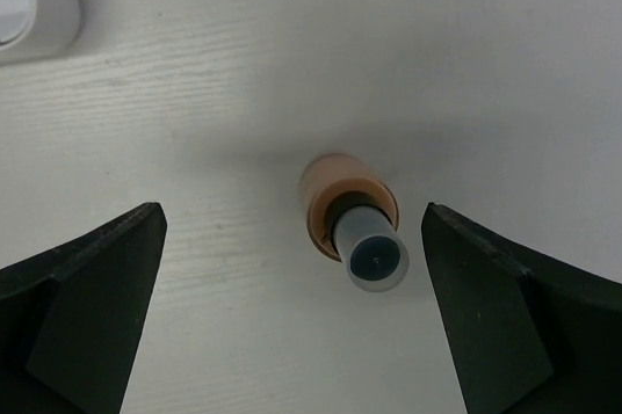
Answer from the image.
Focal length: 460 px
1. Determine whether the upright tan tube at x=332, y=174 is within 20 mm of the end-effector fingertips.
No.
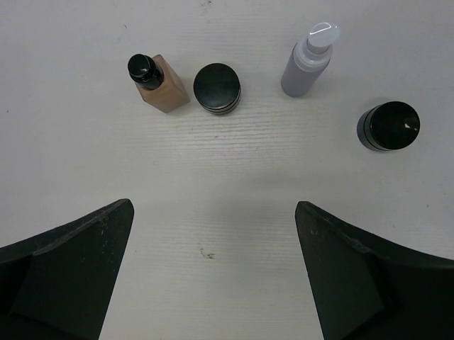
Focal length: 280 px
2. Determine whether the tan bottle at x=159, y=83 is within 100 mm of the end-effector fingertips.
No.
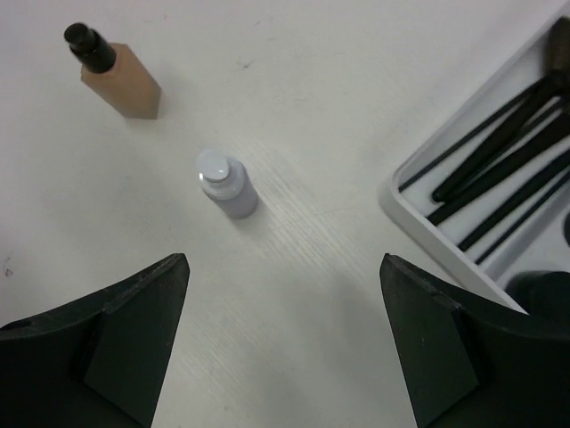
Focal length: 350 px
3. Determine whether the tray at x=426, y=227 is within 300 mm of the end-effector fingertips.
Yes.
